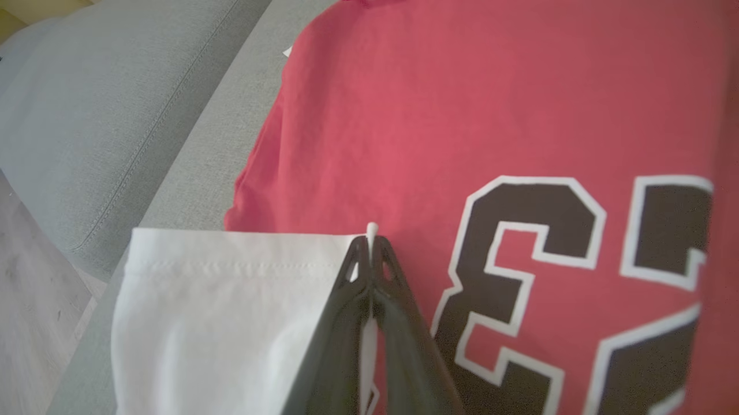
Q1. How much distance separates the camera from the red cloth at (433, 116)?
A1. I'd say 12.2 cm.

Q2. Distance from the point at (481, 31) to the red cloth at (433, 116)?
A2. I get 4.5 cm.

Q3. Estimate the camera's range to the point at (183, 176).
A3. I'd say 22.6 cm.

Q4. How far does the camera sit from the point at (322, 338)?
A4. Roughly 6.4 cm.

